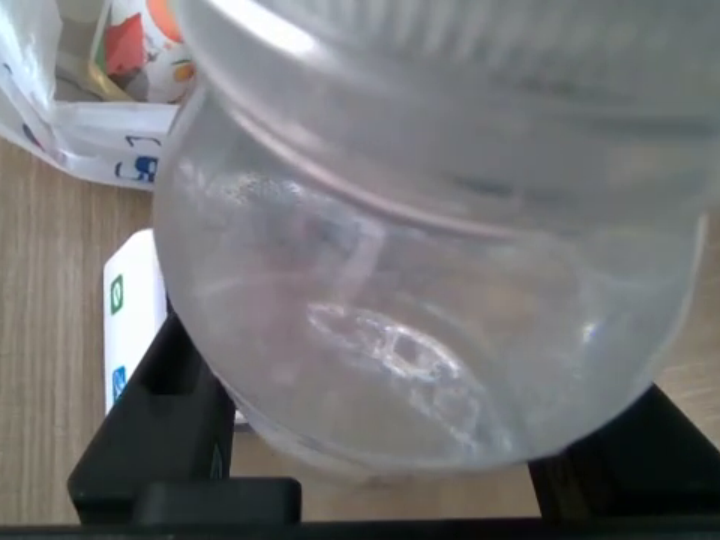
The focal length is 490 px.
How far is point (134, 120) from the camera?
0.761ft

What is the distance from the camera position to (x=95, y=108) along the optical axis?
22.1 cm

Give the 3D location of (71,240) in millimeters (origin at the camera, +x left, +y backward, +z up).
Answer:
(158, -255, 16)

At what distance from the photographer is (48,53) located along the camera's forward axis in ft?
0.683

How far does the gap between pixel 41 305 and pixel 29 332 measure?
0.015 metres

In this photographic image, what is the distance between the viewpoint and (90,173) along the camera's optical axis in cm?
25.6

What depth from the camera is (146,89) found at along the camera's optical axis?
0.948ft

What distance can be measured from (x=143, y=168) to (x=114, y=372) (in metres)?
0.112

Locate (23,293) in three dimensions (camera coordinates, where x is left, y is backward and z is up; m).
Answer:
(0.169, -0.231, -0.012)

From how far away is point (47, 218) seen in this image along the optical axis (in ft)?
0.824

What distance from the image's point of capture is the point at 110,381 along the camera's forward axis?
0.230m

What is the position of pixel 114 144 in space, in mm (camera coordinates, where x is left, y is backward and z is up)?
(124, -238, 64)

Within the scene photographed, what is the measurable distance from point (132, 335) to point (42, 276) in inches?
2.75

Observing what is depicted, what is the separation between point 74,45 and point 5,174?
0.102m

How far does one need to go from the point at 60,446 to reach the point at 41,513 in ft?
0.095

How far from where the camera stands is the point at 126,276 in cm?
22.9

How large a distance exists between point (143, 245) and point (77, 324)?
0.063 m

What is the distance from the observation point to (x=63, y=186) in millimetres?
264
